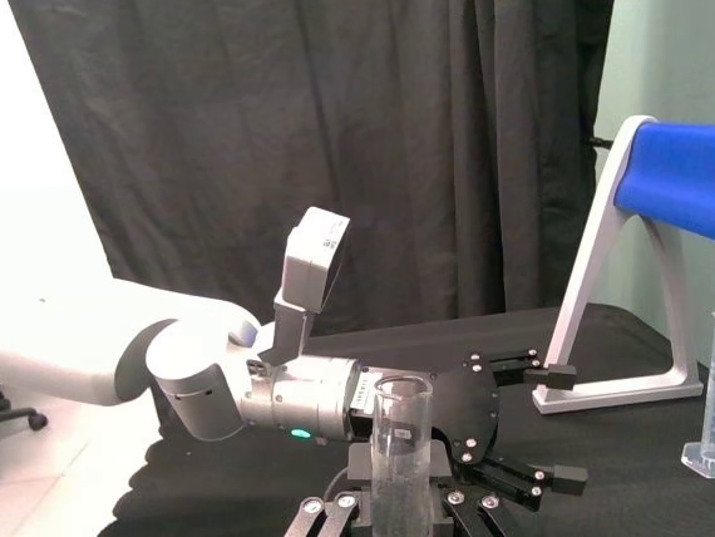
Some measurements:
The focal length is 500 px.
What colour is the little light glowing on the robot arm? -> Green
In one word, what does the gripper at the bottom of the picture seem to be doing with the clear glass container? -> Holding
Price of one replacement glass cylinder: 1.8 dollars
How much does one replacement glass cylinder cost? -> 1.8 dollars
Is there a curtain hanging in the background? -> Yes, there is.
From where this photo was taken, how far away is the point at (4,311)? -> 39.1 cm
